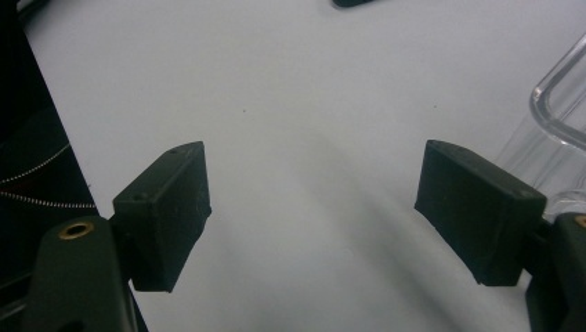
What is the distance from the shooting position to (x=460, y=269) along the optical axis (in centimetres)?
12.2

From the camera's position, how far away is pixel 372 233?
0.138 meters

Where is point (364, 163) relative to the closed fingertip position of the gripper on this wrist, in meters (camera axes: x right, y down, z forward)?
(0.028, -0.010, 0.041)

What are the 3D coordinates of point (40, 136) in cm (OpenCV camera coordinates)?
(-22.3, -2.7, 26.4)

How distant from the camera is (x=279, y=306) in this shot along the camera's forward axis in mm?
136

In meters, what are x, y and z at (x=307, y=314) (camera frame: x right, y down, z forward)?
(0.007, 0.065, 0.131)

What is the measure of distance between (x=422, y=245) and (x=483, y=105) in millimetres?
77

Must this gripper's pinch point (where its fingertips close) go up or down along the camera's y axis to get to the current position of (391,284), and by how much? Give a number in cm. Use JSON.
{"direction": "down", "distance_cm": 4.2}

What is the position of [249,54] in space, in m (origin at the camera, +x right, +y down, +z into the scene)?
(-0.030, -0.080, 0.214)

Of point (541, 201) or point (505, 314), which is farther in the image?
point (505, 314)

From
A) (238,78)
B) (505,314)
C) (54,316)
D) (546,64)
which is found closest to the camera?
(54,316)

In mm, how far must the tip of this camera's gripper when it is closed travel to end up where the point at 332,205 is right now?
40

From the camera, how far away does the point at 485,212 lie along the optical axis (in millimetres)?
78

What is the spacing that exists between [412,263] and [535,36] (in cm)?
13.6

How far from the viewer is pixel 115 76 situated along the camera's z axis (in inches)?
9.91

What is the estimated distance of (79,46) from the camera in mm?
292

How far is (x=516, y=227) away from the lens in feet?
0.238

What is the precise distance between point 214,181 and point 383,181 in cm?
9.5

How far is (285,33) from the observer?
0.697 ft

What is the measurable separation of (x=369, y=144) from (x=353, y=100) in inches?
1.21

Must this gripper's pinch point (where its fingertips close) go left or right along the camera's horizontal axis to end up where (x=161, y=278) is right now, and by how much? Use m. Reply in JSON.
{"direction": "left", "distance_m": 0.042}

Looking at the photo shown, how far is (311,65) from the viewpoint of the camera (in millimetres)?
192

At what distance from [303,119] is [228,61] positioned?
83 millimetres

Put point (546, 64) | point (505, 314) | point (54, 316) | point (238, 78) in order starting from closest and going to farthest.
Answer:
1. point (54, 316)
2. point (505, 314)
3. point (546, 64)
4. point (238, 78)

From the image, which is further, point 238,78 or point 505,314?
point 238,78

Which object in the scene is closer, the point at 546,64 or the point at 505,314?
the point at 505,314

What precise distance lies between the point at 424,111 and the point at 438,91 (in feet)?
0.046
